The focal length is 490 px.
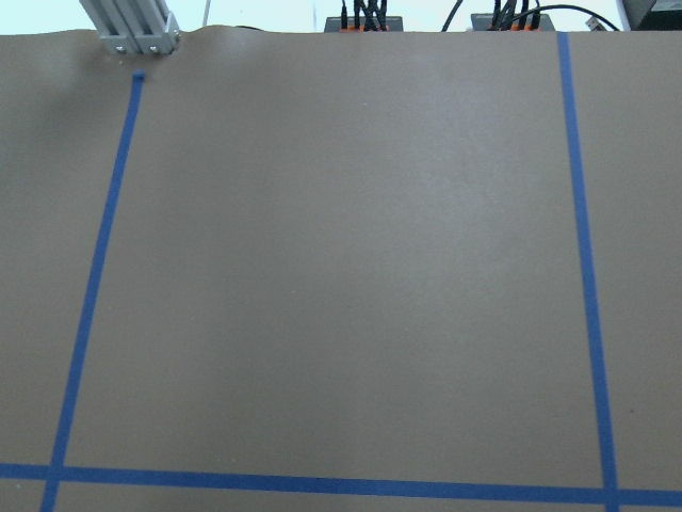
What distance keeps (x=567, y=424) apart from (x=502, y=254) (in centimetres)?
13.3

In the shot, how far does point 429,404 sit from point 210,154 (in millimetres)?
281

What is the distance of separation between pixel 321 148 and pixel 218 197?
0.099m

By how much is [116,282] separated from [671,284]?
0.443 metres

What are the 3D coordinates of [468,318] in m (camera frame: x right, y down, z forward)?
(0.098, 0.050, 0.381)

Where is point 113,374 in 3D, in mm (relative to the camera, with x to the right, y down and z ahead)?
(-175, 93, 378)

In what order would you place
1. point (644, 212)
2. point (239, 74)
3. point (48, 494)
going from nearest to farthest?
point (48, 494)
point (644, 212)
point (239, 74)

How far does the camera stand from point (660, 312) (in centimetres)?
37.6

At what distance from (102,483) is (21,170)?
0.282m

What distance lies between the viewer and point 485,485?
1.121ft

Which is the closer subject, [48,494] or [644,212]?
[48,494]

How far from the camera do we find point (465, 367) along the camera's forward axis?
36.8 centimetres

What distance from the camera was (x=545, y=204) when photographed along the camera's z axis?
40.9cm

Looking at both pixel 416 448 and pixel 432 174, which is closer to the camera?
pixel 416 448

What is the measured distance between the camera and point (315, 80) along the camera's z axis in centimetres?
46.1

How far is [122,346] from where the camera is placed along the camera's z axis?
385mm

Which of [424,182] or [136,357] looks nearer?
[136,357]

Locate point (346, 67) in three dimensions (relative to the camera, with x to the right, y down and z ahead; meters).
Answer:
(0.005, -0.176, 0.464)

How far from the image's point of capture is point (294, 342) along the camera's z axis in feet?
1.246

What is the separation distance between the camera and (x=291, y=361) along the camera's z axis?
37.5 cm

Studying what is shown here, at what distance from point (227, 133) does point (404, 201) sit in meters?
0.171

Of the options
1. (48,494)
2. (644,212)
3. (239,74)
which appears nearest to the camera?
(48,494)

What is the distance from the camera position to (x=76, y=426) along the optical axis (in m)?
0.366
